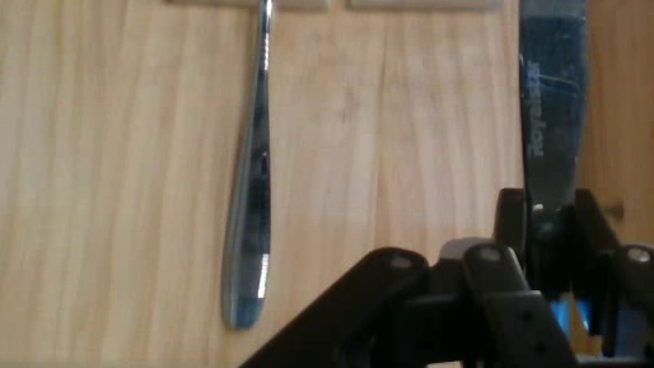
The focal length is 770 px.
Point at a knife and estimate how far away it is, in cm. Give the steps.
Position in the image: (552, 71)
Edge pixels: (519, 21), (584, 21)
Size in the image = 584 − 519 = 65 px
Real size ≈ 1.5 cm
Depth = focal length × real size ÷ size in the image = 770 × 1.5 ÷ 65 = 17.8 cm
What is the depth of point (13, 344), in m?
0.33
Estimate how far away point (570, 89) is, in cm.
17.6
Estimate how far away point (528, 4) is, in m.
0.18
